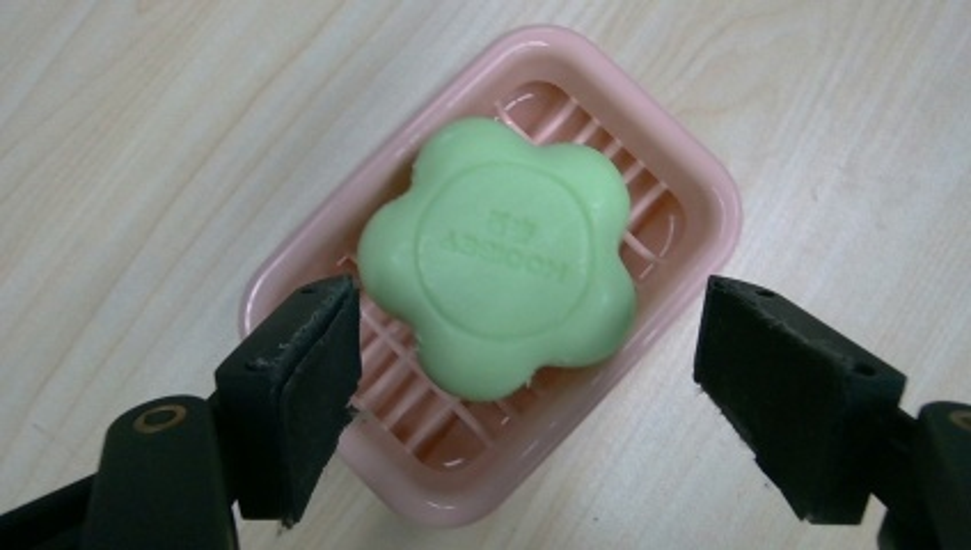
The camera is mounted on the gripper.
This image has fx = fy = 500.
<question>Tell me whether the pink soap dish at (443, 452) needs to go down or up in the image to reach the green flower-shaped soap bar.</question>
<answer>Up</answer>
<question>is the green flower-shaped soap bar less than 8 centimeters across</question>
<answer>Yes</answer>
